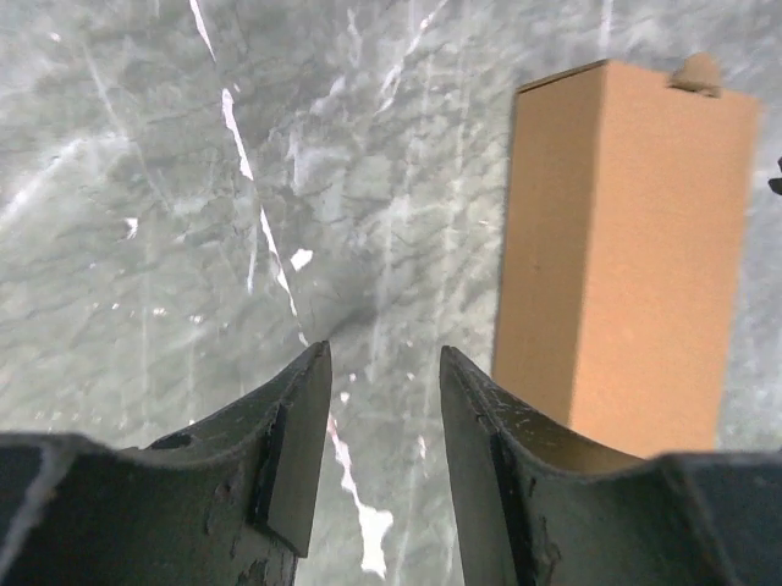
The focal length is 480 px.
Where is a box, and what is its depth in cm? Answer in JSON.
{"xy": [631, 165], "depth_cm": 17.6}
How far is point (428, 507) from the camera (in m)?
0.225
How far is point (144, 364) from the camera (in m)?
0.163
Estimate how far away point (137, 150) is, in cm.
15.3
